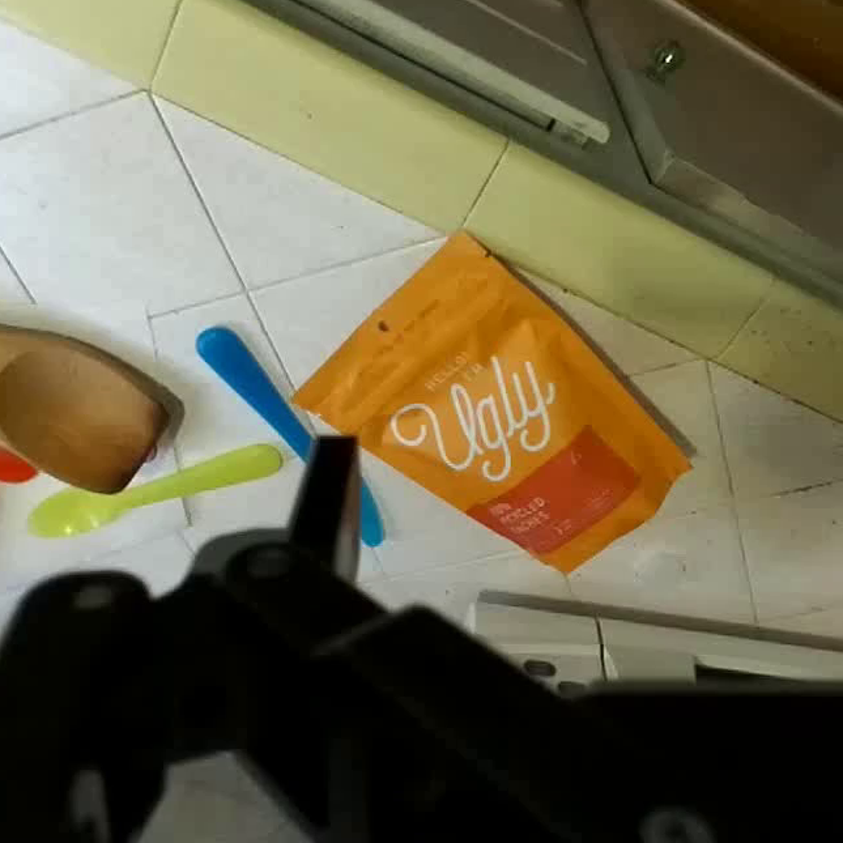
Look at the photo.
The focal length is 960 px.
If this photo were rotated 180 degrees, which side would the tan wooden spoon at (73, 409) be on, right or left?
(A) left
(B) right
Answer:
B
To put a marker next to the orange packet at (468, 387) on the side nearest the yellow-green spoon at (73, 511), should it go on the left or right of the orange packet at (468, 387) in the photo?
(A) left
(B) right
Answer:
A
To carry something from the tan wooden spoon at (73, 409) over to the orange packet at (468, 387), which direction in the camera image does the arm travel, left or right?
(A) left
(B) right
Answer:
B
